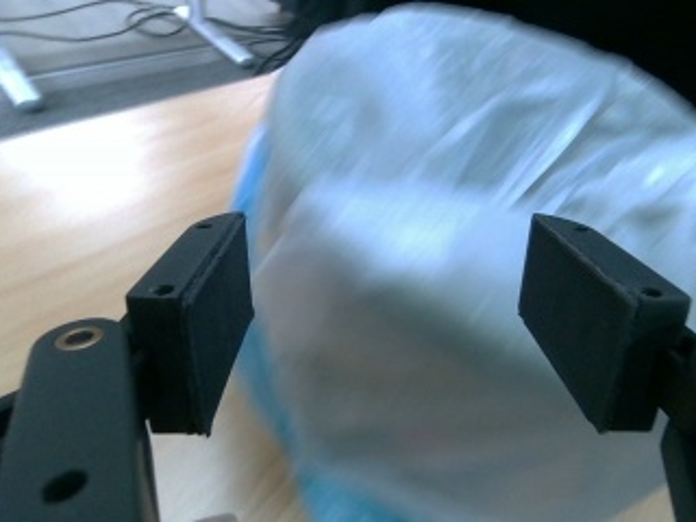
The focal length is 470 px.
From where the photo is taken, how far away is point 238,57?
1.818 m

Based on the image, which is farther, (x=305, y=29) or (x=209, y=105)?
(x=305, y=29)

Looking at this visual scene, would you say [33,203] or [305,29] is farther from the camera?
[305,29]

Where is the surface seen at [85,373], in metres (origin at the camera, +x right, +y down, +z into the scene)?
(-0.036, 0.015, 0.065)

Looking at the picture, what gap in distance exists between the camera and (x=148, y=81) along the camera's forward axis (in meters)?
1.650

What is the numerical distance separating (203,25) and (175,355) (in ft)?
7.073

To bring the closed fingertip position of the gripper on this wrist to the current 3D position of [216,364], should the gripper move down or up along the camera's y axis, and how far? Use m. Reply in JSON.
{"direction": "down", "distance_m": 0.024}

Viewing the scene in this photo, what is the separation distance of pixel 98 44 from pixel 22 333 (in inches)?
71.54

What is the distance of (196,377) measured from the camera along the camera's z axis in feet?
0.258

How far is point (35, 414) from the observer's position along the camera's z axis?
0.192 feet

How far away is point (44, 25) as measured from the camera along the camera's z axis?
5.800 ft

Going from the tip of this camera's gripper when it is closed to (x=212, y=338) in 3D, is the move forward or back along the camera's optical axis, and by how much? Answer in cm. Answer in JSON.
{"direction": "back", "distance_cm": 2.3}

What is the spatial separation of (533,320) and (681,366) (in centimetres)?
3.6

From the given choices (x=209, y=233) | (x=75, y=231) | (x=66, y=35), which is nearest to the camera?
(x=209, y=233)

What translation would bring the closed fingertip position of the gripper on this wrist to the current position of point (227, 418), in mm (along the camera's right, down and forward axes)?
(-81, 100, 181)

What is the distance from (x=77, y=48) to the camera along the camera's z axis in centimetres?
169.9

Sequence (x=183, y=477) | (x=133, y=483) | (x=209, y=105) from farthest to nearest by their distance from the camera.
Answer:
1. (x=209, y=105)
2. (x=183, y=477)
3. (x=133, y=483)

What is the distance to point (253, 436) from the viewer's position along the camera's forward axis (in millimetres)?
283

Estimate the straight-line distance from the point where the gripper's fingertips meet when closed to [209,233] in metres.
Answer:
0.037

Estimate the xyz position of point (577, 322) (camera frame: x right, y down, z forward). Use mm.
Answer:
(43, 12, 88)

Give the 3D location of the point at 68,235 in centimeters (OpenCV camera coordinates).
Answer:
(-21.0, -1.9, 36.0)

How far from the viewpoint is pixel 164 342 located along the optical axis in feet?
0.248

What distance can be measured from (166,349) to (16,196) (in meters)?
0.385

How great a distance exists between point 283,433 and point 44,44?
1940mm

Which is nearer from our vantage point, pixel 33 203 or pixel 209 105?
pixel 33 203

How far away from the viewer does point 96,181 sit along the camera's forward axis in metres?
0.403

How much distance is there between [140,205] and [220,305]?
34.1 cm
